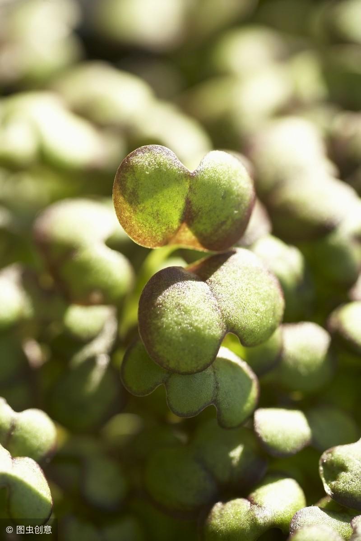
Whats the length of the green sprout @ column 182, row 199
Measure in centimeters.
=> 1.3 cm.
